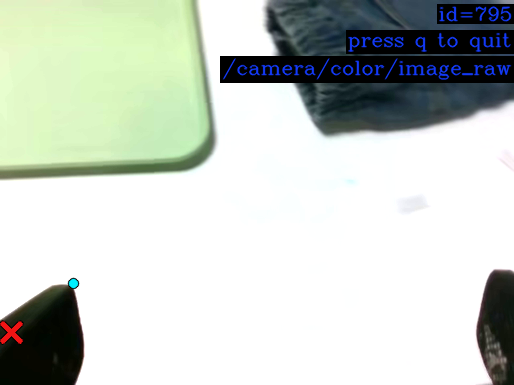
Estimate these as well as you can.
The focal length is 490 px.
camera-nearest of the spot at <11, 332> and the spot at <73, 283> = spot at <11, 332>
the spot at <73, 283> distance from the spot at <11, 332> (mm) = 258
